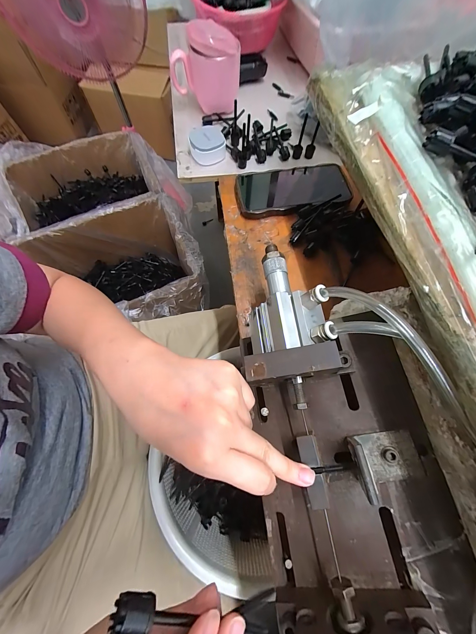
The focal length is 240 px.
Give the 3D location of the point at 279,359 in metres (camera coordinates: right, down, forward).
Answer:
(0.032, 0.033, 0.185)

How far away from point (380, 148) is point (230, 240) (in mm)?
194

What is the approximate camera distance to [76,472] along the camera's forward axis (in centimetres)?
30.2

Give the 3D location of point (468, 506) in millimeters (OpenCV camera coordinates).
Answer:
(181, 149, 191)

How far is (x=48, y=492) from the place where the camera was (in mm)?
260

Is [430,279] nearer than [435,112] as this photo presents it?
Yes

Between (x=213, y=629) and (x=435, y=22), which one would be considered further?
(x=435, y=22)

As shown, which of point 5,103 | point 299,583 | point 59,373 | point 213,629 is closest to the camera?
point 213,629

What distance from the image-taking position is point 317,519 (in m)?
0.206

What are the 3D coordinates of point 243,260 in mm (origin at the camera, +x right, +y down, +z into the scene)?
(7, -77, 334)

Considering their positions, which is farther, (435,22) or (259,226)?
(435,22)

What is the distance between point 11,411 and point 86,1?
3.065 feet

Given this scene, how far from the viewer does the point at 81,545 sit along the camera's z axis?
305 mm

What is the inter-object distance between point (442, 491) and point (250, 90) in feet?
2.162

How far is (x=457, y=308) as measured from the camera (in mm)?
151

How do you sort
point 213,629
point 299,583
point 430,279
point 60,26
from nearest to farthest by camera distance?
point 213,629
point 430,279
point 299,583
point 60,26

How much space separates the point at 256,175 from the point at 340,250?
179mm

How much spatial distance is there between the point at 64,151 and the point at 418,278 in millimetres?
1057

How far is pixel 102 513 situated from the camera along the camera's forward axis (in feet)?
1.064

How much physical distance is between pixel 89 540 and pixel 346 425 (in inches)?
13.91

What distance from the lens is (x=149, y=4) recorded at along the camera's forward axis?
3.359 ft

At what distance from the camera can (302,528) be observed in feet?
0.676

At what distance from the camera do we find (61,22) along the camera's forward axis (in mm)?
632
